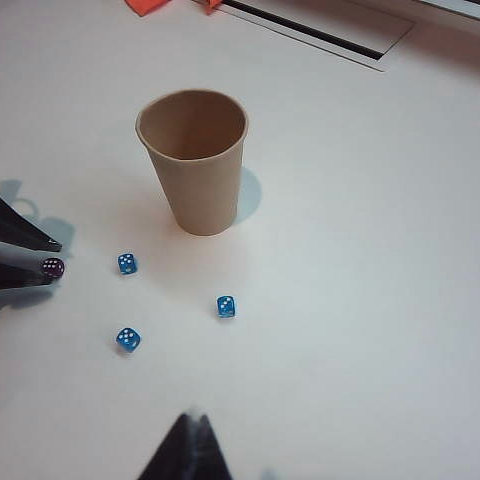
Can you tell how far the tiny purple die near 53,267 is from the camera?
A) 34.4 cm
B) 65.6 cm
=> A
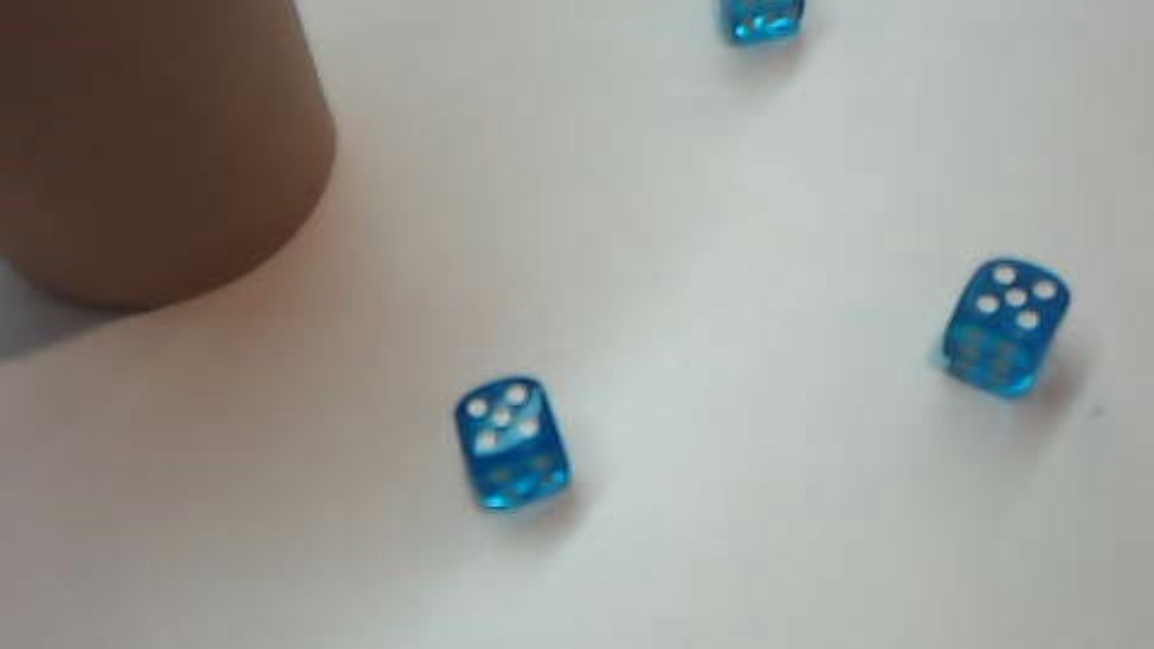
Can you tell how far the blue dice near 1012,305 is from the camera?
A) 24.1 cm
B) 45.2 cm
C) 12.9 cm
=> C
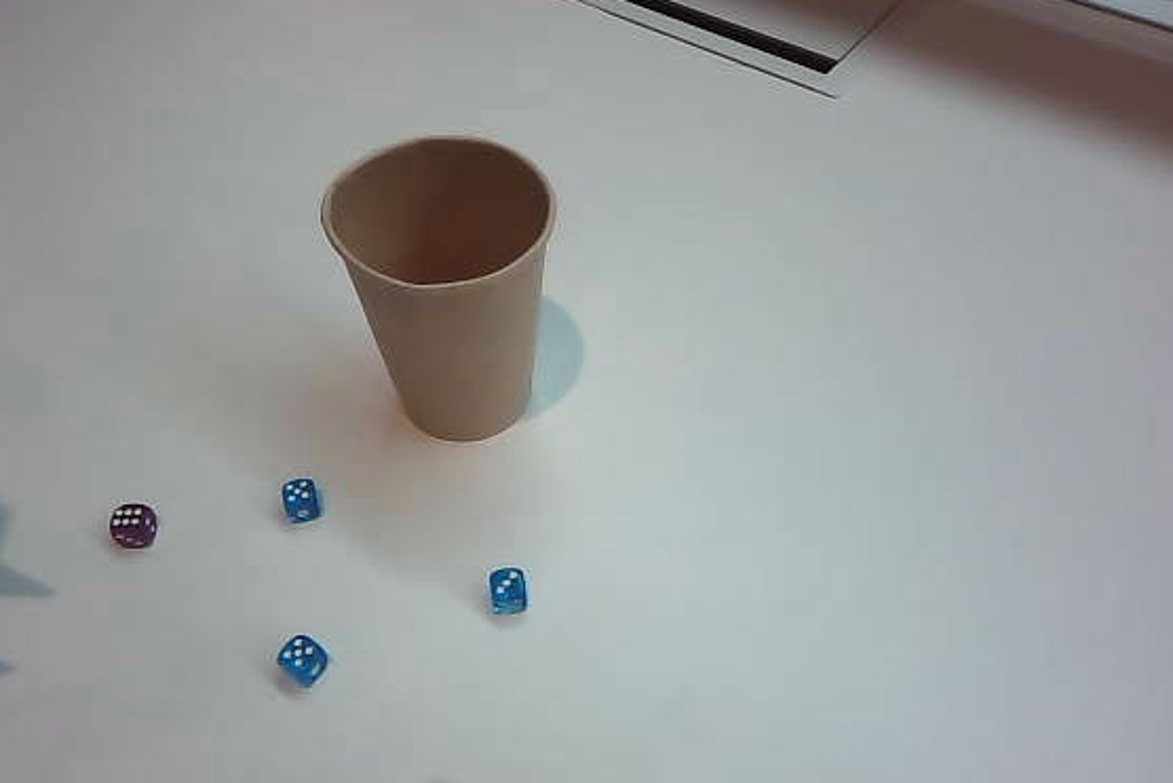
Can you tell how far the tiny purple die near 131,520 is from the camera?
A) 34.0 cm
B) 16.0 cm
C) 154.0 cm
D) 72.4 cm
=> A
